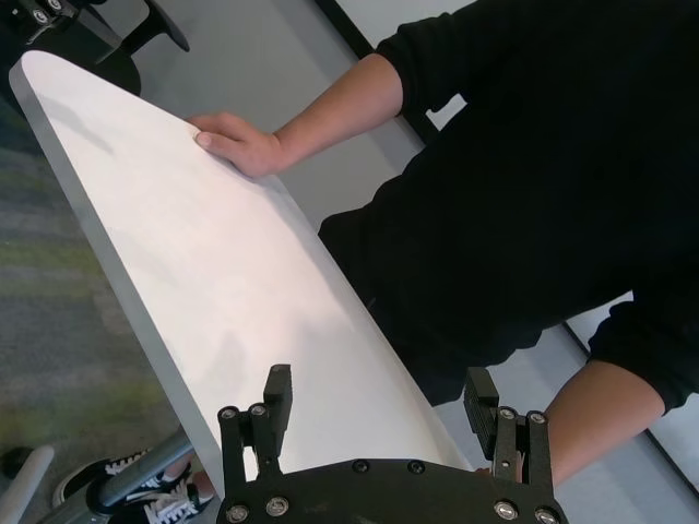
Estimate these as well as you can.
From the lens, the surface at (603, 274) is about 21.7 in away.
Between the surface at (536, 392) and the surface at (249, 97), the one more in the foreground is the surface at (536, 392).
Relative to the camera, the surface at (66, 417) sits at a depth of 39.1 in.
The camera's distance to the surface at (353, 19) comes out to 55.8 in.
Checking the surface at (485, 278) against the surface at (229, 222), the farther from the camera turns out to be the surface at (485, 278).
